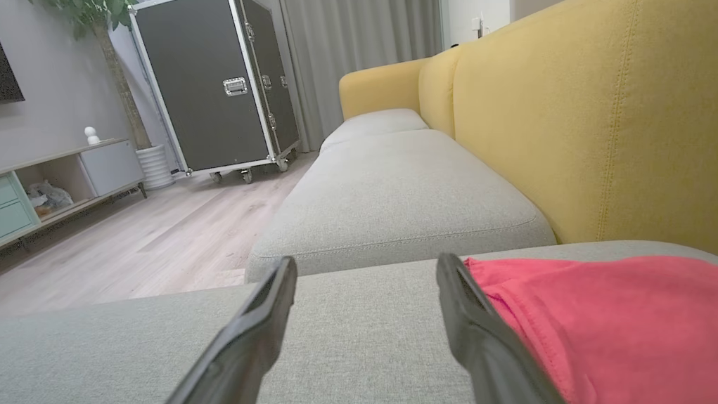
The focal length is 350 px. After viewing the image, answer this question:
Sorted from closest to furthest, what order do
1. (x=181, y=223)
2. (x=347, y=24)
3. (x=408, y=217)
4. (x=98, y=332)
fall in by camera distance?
(x=98, y=332)
(x=408, y=217)
(x=181, y=223)
(x=347, y=24)

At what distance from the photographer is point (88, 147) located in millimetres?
2364

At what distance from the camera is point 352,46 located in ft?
11.14

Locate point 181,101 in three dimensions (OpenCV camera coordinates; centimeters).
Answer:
(-125.2, -70.7, 252.7)

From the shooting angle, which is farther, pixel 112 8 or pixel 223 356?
pixel 112 8

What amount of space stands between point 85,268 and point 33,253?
688 mm

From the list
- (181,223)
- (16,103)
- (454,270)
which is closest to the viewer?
(454,270)

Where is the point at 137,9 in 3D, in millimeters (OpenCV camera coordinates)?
(-1445, -1256, 2356)

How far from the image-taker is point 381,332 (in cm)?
28.6

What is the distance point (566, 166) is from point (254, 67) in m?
2.37

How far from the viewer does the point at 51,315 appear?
45.4 cm

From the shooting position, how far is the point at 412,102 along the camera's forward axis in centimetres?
267.3

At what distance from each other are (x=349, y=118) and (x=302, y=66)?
1.24m

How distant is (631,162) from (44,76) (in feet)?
11.16

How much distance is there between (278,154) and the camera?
106.97 inches

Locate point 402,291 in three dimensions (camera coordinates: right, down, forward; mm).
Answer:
(45, 92, 346)

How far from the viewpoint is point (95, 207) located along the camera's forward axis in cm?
283.0

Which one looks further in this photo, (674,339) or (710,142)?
(710,142)

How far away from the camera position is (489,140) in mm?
990

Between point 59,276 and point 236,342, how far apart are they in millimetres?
2030

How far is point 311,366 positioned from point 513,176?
26.82 inches

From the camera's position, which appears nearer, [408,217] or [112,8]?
[408,217]

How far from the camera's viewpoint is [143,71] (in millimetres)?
3472
